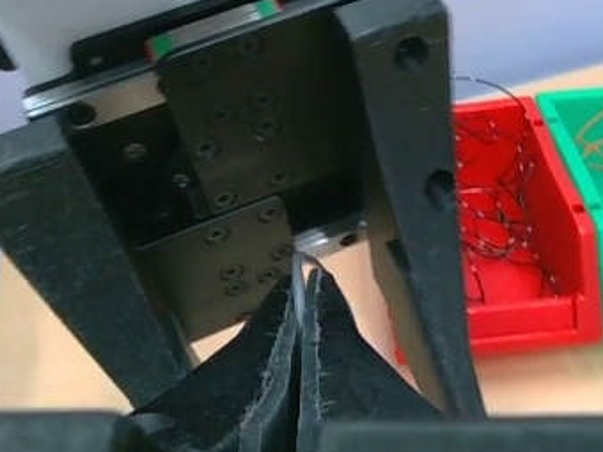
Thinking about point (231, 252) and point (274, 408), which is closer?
point (274, 408)

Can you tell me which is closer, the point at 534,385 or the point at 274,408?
the point at 274,408

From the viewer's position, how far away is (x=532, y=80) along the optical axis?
70.5 centimetres

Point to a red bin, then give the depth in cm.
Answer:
[520, 233], 49.2 cm

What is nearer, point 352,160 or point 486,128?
point 352,160

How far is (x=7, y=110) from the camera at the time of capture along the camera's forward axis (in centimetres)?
60.1

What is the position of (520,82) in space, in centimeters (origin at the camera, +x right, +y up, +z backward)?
(22.4, 14.7, -70.3)

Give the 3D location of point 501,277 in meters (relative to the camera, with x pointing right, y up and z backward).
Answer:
(0.135, -0.035, -0.471)

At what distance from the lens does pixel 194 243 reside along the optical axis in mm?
177

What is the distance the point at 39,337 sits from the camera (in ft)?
1.599

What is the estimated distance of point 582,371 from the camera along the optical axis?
0.412 metres

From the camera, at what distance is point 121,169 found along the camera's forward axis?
163 millimetres

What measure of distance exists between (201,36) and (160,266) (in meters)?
0.060

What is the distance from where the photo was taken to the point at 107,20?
0.471 ft

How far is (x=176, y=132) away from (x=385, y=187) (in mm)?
50

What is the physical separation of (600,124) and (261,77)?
41.4 centimetres

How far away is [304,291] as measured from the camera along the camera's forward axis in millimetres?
130

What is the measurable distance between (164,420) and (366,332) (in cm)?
39.1
